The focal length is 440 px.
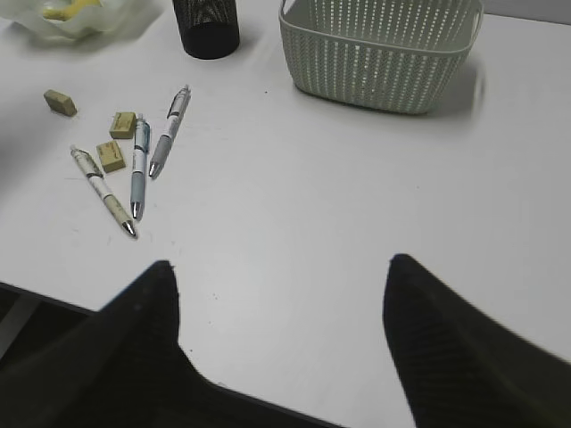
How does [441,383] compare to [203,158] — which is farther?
[203,158]

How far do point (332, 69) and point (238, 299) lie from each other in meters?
0.261

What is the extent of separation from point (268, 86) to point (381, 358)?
1.116 feet

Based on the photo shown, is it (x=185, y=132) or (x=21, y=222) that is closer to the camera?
(x=21, y=222)

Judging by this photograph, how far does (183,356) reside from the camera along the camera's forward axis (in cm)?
33.5

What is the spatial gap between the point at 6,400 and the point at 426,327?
0.075 metres

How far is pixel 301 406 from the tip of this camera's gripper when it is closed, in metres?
0.227

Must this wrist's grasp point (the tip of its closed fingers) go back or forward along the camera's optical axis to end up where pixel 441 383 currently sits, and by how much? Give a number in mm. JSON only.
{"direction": "back", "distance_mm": 35}

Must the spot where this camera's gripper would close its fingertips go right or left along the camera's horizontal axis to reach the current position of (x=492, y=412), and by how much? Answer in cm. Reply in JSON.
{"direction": "right", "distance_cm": 3.2}

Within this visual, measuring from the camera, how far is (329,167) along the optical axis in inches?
17.74

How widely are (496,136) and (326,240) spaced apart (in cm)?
22.9

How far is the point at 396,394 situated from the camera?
31.5 centimetres

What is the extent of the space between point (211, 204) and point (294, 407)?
7.77 inches

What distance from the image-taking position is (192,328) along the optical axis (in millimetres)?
349

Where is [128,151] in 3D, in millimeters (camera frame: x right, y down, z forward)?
(-170, -49, 471)

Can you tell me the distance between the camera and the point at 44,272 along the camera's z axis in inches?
15.08

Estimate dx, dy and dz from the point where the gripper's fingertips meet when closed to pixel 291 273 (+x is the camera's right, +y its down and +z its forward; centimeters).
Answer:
(0.4, 4.0, 25.5)

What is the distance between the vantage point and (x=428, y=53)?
1.377 ft

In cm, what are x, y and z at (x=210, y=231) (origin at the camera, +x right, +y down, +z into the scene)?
(-7.2, 3.2, 40.5)

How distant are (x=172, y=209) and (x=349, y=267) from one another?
17.6 centimetres

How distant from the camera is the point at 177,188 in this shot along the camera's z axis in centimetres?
43.7

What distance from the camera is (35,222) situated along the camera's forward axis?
41.6 cm

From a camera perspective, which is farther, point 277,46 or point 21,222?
point 277,46

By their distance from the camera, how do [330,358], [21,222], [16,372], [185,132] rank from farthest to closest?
[185,132]
[21,222]
[330,358]
[16,372]

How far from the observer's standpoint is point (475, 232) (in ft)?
1.304

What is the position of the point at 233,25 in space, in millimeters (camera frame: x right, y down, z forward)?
(-69, -220, 562)

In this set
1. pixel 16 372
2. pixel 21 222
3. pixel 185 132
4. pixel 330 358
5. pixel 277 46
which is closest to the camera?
pixel 16 372
